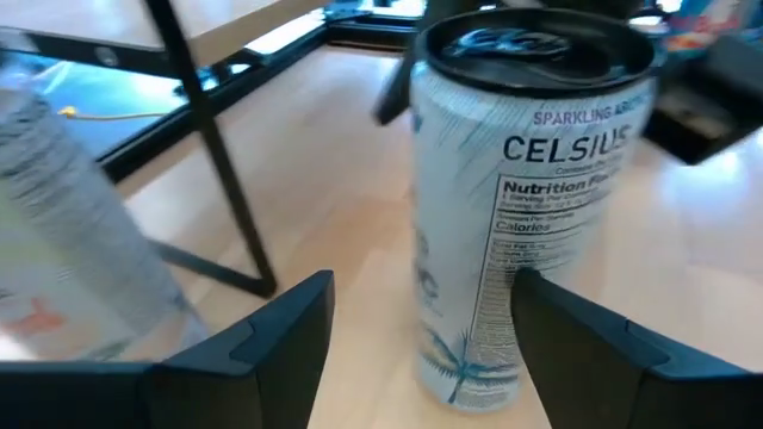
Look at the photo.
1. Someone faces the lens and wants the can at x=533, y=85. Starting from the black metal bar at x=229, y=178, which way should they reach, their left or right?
Left.
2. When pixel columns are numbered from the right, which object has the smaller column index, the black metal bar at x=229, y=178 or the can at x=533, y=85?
The can.
